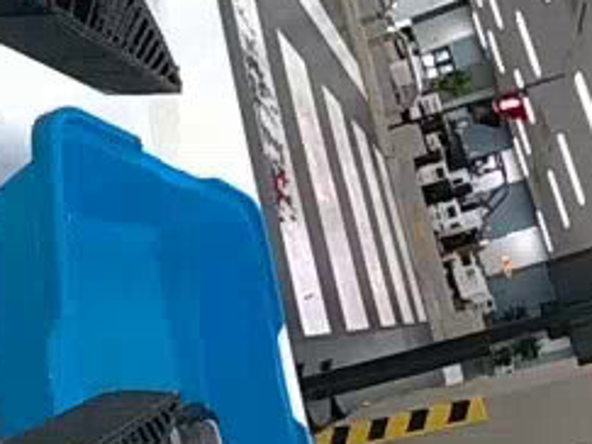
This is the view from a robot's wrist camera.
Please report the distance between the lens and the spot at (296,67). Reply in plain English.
Estimated at 3.97 metres.
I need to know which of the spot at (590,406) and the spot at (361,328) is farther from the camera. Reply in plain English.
The spot at (361,328), by depth.
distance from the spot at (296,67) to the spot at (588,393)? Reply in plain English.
Just about 2.95 metres.
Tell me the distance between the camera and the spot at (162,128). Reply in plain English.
About 0.54 metres.
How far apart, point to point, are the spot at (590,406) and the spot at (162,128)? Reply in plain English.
Close to 2.14 metres.
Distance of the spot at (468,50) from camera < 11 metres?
Yes
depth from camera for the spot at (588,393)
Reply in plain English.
Around 2.00 metres.
